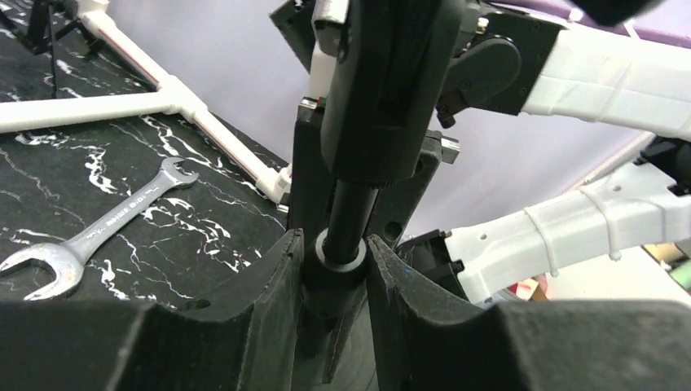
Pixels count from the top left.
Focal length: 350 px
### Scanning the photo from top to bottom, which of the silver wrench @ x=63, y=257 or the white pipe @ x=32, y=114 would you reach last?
the silver wrench

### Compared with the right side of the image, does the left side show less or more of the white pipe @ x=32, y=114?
more

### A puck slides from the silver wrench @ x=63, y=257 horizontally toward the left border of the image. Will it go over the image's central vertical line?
no

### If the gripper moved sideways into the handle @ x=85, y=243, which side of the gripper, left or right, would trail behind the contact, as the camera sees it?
right

